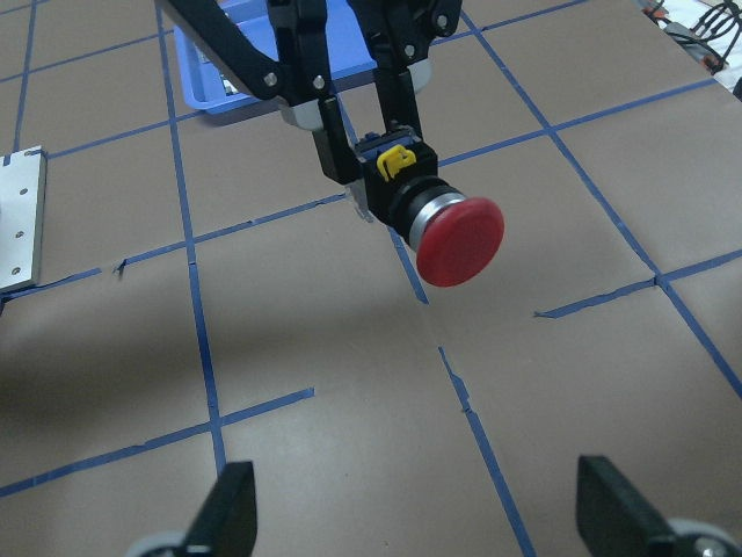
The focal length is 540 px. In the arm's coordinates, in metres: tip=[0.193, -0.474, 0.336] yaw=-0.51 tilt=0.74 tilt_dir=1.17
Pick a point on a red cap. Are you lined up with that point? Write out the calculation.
Red cap: at (458, 238)
Spot straight below the gripper: below the picture
Offset right in the picture ~ 0.023 m
Offset up in the picture ~ 0.102 m
Picture right, in the arm's axes = (cos(yaw), sin(yaw)) = (cos(-0.51), sin(-0.51)) = (0.873, -0.488)
Picture up, in the arm's axes = (-sin(yaw), cos(yaw)) = (0.488, 0.873)
Move = offset right * picture right + offset up * picture up = 0.023 * (0.873, -0.488) + 0.102 * (0.488, 0.873) = (0.070, 0.078) m
New position = tip + move = (0.193, -0.474) + (0.070, 0.078) = (0.263, -0.396) m
Distance to move = sqrt(0.070**2 + 0.078**2) = 0.105 m
Lined up (within 0.02 m)? 0.105 >= 0.02, so no
